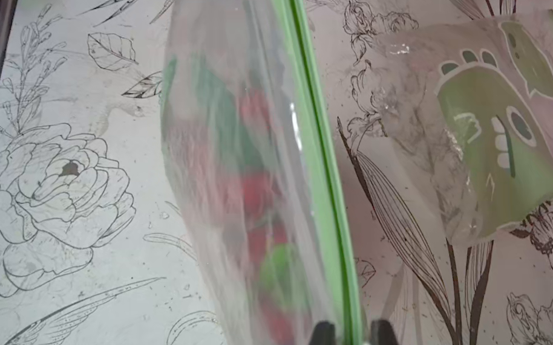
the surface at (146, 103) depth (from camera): 444 mm
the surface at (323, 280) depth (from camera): 104 mm
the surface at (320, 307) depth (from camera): 110 mm
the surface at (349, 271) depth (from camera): 97 mm
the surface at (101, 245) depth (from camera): 405 mm
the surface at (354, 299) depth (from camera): 97 mm
